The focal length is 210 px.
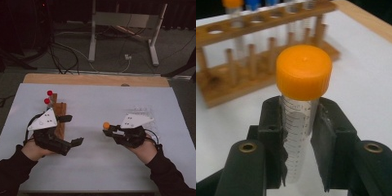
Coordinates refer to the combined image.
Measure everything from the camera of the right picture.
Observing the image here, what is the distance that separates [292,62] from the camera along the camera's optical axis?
62 mm

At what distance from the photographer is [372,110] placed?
308 millimetres

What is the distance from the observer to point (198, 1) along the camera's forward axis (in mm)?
1055

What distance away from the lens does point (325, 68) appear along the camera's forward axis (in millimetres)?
63

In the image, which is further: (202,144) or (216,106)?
(216,106)

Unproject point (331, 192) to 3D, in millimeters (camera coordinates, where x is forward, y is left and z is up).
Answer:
(220, -39, -99)

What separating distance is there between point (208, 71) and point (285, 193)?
0.20m

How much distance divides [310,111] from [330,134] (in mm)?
11

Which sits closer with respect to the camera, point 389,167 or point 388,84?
point 389,167

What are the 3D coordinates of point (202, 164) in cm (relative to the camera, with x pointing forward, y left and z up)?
(22.7, 10.3, -7.5)

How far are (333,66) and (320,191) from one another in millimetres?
218

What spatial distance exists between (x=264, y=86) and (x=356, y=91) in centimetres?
14.1

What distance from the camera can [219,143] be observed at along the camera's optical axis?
248mm

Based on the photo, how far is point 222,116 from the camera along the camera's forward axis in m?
0.28

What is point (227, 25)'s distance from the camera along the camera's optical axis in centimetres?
27.5

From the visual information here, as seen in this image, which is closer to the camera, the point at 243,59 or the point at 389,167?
the point at 389,167

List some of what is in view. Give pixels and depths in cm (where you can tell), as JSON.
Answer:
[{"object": "orange-capped tube", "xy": [300, 108], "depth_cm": 7.4}, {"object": "wooden rack", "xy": [259, 50]}]

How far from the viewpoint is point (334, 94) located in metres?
0.32
